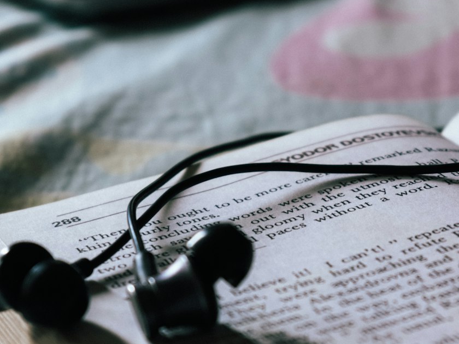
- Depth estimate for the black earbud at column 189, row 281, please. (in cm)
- 16.1 centimeters
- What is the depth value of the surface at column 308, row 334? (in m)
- 0.164 meters
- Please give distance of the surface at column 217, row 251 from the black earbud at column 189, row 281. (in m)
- 0.008 meters
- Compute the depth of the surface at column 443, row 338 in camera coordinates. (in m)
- 0.162 meters
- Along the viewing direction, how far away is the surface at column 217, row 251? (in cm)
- 16.5 centimeters
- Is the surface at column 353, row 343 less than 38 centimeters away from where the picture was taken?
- yes
